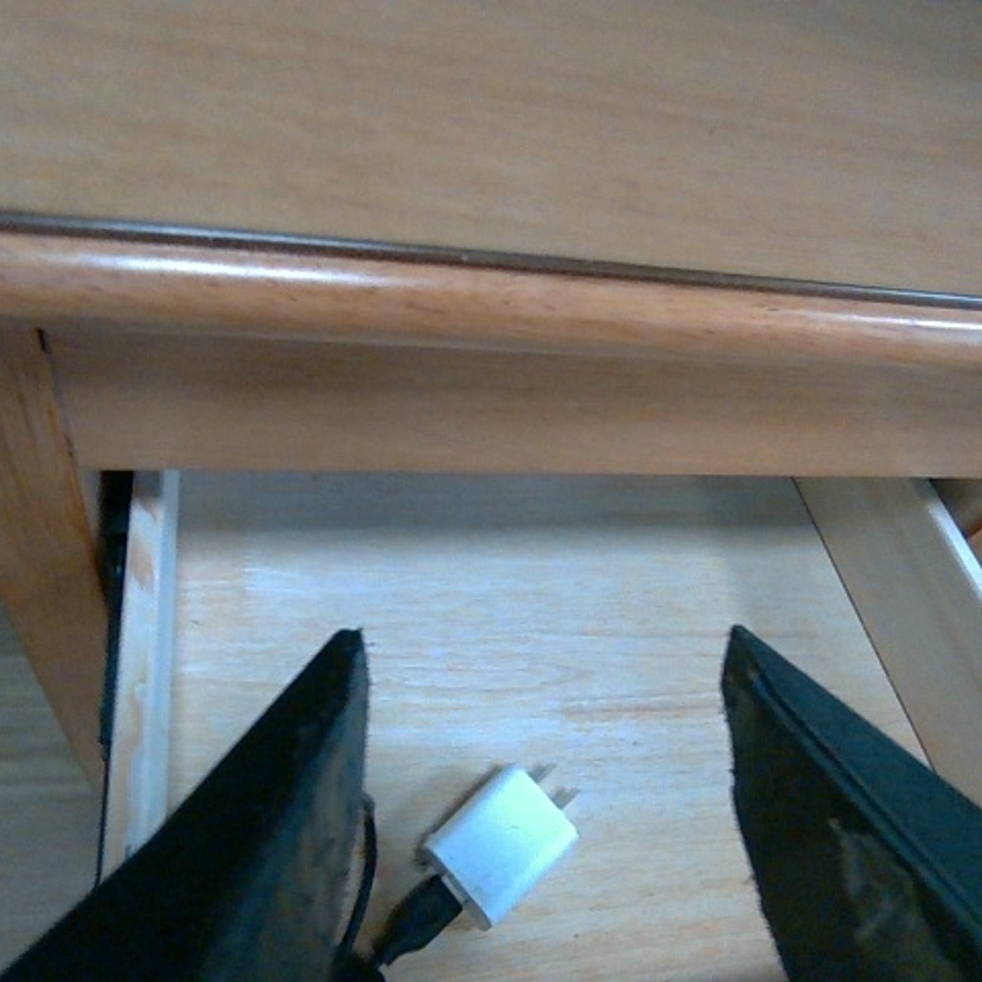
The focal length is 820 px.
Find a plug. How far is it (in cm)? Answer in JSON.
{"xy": [510, 829], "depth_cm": 29.7}
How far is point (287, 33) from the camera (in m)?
0.24
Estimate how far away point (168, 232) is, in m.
0.18
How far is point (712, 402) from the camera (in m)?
0.26
